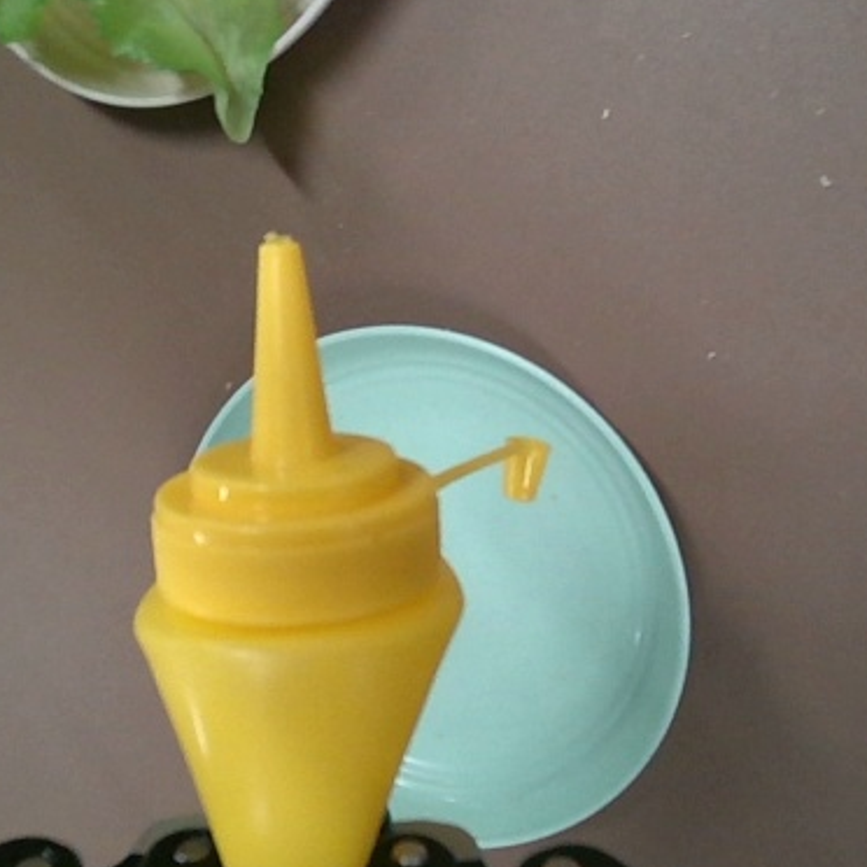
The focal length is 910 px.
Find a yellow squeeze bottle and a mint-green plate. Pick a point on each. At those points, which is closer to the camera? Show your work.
Yellow squeeze bottle: pixel (299, 616), depth: about 10.8 cm
Mint-green plate: pixel (558, 686), depth: about 33.0 cm
Compare the depths: 10.8 < 33.0
Answer: yellow squeeze bottle
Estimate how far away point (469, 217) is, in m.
0.315
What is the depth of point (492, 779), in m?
0.344
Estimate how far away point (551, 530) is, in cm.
32.0
